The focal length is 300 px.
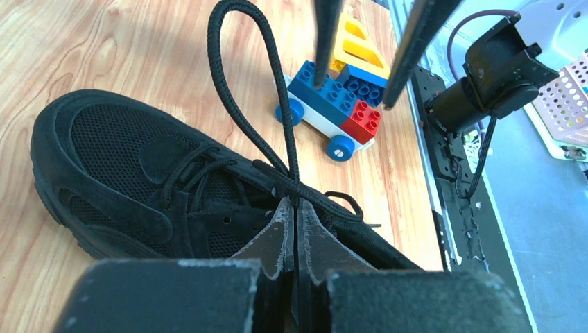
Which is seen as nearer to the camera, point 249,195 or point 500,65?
point 249,195

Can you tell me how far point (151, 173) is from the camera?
0.504 feet

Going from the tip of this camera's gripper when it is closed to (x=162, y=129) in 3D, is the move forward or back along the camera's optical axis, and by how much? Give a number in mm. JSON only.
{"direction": "forward", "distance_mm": 23}

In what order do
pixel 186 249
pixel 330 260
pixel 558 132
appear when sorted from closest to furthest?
1. pixel 330 260
2. pixel 186 249
3. pixel 558 132

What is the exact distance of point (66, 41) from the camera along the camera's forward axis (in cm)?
23.6

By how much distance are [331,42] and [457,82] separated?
32.1cm

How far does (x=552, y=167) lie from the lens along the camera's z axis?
22.86 inches

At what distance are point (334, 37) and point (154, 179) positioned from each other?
4.57 inches

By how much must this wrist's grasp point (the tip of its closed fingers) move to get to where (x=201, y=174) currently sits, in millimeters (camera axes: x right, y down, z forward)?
(-50, -15, 7)

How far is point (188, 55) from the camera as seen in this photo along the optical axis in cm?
28.6

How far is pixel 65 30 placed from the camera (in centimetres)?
24.0

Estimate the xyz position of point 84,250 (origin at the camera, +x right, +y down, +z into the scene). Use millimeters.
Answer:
(-133, 50, 182)

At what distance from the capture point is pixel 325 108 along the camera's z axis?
0.942 ft

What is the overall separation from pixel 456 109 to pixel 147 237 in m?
0.396

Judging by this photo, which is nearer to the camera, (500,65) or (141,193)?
(141,193)

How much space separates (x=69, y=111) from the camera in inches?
6.22

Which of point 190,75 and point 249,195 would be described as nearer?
point 249,195

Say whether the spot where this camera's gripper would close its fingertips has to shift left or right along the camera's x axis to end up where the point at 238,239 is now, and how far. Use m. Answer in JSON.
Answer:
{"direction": "left", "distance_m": 0.029}

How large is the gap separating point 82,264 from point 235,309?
0.657 feet

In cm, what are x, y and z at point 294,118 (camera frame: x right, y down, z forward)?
(-0.5, -5.0, 29.4)

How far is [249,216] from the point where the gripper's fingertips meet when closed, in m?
0.025

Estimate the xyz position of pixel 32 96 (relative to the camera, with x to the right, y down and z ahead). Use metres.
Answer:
(-0.187, -0.051, 0.208)

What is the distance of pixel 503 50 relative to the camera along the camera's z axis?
330mm

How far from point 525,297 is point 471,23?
21.89 inches

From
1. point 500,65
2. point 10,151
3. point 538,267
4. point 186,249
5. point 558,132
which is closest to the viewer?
point 186,249

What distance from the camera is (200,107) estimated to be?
0.880 feet

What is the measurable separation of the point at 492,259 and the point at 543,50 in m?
0.241
